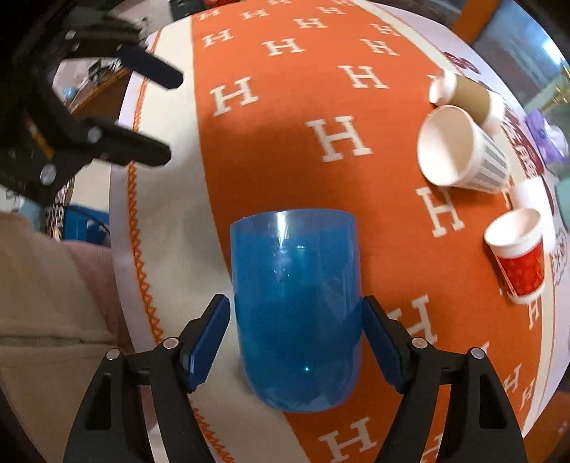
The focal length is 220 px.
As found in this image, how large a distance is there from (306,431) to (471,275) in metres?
0.164

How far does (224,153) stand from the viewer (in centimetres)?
13.5

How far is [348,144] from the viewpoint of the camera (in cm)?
13.3

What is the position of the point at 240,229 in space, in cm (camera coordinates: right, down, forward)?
(-2.4, -0.7, 9.8)

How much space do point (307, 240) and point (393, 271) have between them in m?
0.068

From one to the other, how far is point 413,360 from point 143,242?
0.168 m

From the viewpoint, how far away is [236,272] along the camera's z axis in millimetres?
100

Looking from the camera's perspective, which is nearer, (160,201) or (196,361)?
(196,361)

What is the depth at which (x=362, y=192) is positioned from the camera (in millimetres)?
129

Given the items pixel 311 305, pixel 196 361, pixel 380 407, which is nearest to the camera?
pixel 196 361

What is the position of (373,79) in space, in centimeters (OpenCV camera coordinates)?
(7.0, -14.5, 14.2)

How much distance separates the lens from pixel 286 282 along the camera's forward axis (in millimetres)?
87

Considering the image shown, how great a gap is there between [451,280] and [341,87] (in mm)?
170

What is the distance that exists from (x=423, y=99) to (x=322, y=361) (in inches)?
8.61

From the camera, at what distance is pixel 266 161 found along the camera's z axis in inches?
5.20

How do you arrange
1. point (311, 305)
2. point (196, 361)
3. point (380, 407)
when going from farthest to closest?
point (380, 407) → point (311, 305) → point (196, 361)

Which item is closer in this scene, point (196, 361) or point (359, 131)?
point (196, 361)

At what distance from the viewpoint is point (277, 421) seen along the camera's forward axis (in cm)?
11.1

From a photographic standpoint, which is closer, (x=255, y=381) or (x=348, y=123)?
(x=255, y=381)

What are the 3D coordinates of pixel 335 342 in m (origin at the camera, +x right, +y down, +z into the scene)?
(0.018, 0.043, 0.088)

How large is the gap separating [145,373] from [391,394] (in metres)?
0.145

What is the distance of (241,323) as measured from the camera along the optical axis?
0.321 ft

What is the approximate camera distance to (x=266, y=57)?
150mm
